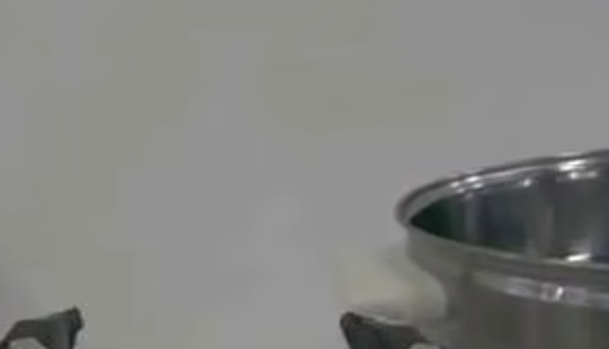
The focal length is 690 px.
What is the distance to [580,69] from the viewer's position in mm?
685

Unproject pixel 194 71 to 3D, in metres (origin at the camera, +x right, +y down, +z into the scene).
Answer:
(-0.111, -0.103, 0.672)

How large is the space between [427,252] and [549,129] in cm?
38.7

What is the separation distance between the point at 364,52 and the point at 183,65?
0.177 meters

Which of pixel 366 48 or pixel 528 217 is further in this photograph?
pixel 366 48

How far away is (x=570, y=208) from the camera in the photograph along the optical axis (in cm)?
50.4

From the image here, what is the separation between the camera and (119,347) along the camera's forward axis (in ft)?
2.319

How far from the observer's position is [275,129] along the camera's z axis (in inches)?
26.92

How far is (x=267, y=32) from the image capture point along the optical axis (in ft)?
2.200

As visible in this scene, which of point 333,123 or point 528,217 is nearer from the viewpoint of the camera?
point 528,217

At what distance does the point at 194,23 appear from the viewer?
26.22 inches

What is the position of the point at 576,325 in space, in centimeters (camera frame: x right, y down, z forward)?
(10.2, 5.8, 28.4)

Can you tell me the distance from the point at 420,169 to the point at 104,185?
31.6 centimetres

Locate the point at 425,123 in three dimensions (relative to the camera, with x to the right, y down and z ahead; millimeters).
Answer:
(112, -50, 689)

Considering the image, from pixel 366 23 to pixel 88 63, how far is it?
10.95 inches

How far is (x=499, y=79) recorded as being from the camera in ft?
2.246

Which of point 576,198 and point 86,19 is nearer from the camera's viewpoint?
point 576,198

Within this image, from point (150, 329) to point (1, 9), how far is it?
366mm

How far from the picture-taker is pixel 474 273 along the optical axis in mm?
319

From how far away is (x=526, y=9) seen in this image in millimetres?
676

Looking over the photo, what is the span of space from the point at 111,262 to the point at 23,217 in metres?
0.104
